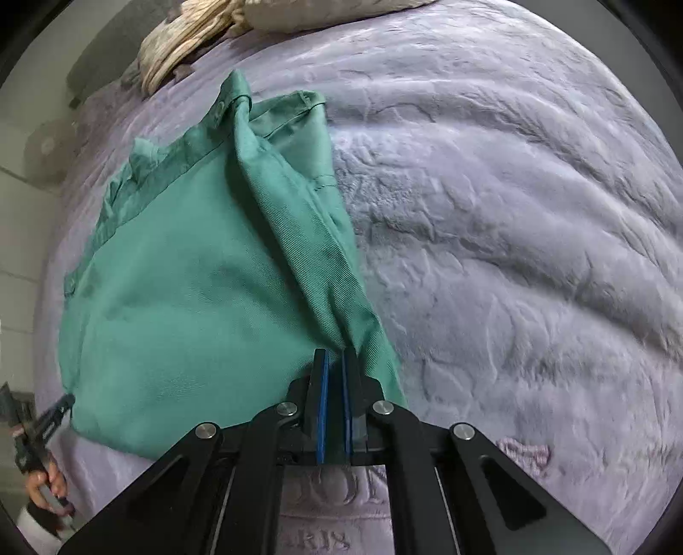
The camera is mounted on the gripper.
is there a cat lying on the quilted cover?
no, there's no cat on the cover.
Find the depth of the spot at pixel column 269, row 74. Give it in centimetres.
The spot at pixel column 269, row 74 lies at roughly 24.3 centimeters from the camera.
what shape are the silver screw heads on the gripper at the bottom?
round
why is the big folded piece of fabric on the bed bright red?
it's not red, the big folded piece of fabric is green.
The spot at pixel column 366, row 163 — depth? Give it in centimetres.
Looking through the camera, the spot at pixel column 366, row 163 is about 16.0 centimeters away.
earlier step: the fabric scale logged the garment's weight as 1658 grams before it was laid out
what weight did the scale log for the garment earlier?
the scale logged 1658 grams.
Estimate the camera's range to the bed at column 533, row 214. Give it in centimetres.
The bed at column 533, row 214 is at a depth of 11.9 centimeters.
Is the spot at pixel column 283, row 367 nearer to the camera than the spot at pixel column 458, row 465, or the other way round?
In this photo, of the spot at pixel column 458, row 465 and the spot at pixel column 283, row 367, the one closer to the camera is the spot at pixel column 458, row 465.
